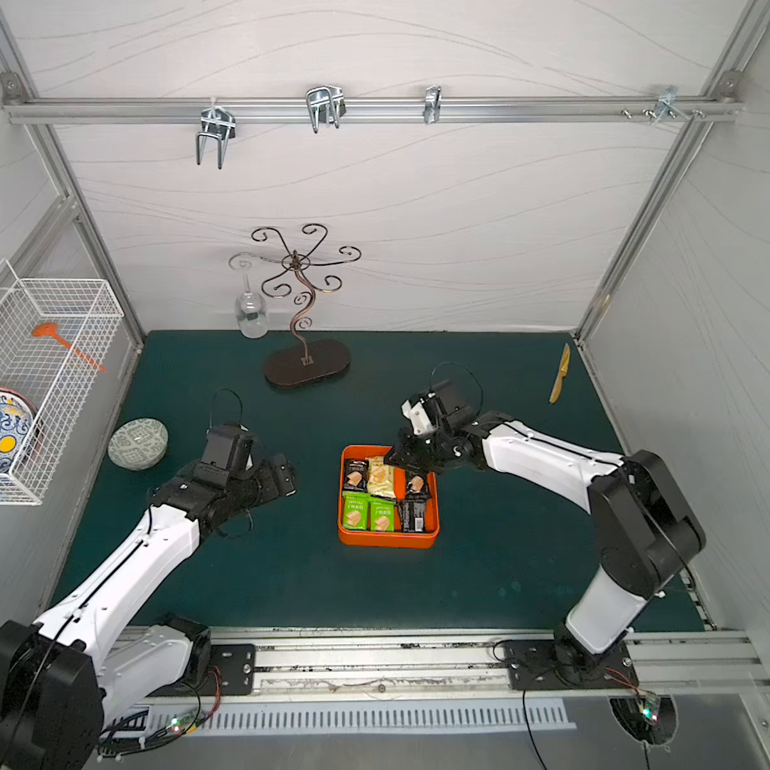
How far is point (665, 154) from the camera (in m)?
0.92
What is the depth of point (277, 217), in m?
1.02
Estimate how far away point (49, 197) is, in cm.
90.5
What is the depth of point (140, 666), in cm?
53.9
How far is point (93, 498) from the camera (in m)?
0.93
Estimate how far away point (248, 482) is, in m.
0.72
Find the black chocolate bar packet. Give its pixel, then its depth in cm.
(413, 506), 90.0 cm
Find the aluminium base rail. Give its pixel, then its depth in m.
(291, 664), 0.762 m
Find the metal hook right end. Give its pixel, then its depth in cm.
(667, 103), 77.8 cm
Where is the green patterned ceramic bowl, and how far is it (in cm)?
(135, 444), 100.1 cm
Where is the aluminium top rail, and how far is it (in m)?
(15, 109), 0.786 m
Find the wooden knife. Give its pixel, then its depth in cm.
(555, 396), 110.3 cm
